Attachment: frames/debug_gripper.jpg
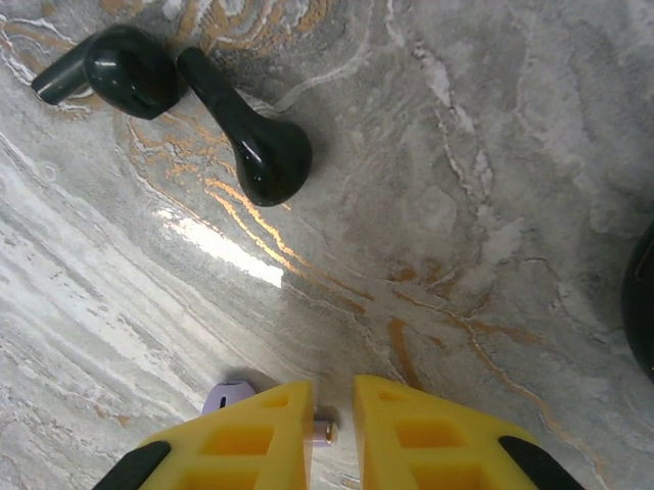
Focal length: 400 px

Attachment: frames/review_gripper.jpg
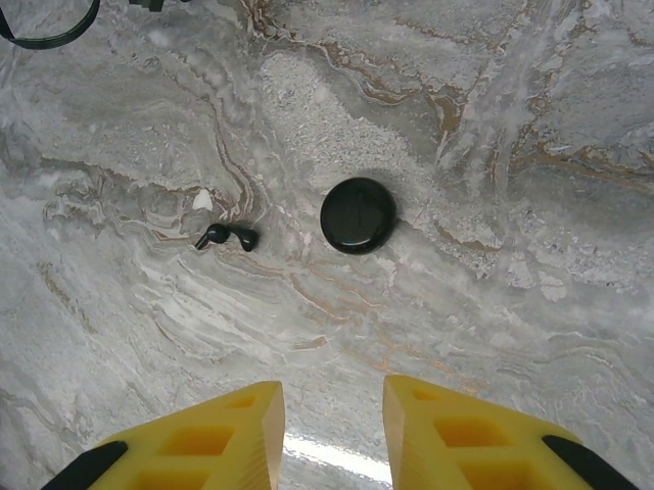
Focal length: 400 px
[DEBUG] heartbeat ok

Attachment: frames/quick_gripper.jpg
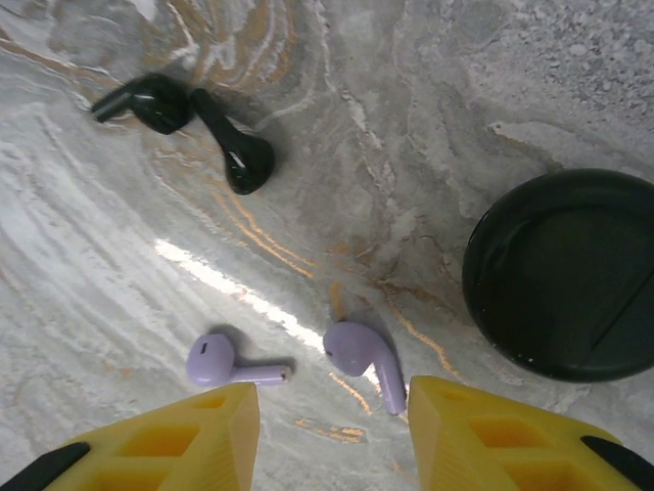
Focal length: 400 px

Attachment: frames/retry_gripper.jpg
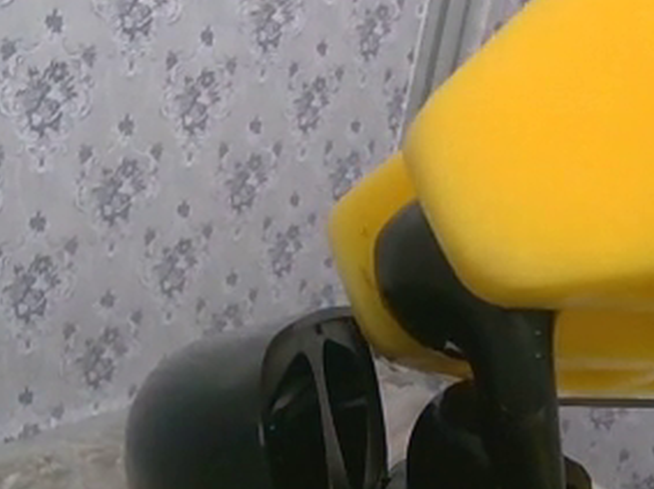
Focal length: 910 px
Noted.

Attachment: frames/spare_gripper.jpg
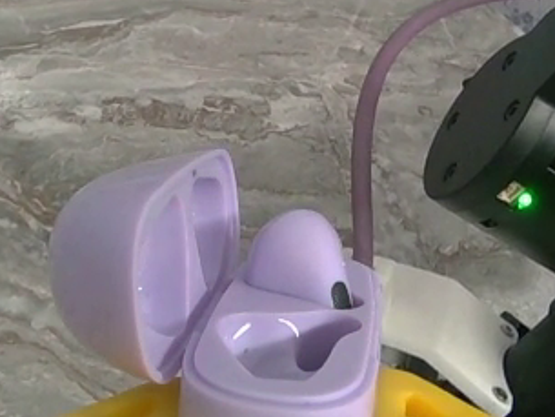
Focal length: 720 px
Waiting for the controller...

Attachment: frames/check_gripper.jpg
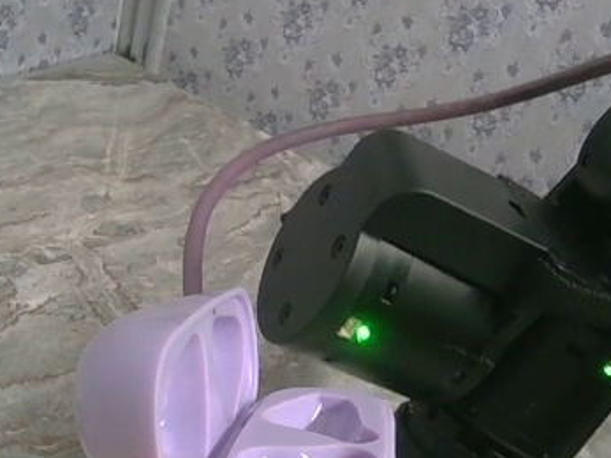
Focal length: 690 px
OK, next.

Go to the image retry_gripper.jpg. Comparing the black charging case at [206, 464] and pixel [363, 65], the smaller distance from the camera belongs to the black charging case at [206, 464].
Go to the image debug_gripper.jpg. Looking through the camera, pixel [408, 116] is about 3 inches away.
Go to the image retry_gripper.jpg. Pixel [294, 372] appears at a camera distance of 3 inches.
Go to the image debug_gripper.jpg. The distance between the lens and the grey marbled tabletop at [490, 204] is 3 inches.
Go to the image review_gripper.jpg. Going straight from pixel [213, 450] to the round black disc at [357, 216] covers 7 inches.
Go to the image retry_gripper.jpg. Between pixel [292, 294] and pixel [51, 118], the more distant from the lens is pixel [292, 294].
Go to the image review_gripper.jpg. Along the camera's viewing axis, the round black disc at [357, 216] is 10 inches out.
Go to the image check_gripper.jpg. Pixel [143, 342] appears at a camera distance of 3 inches.
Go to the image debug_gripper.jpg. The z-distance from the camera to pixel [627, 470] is 3 inches.
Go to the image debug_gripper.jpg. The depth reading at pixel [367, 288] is 3 inches.
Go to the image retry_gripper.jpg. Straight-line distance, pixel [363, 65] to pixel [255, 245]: 7 inches.
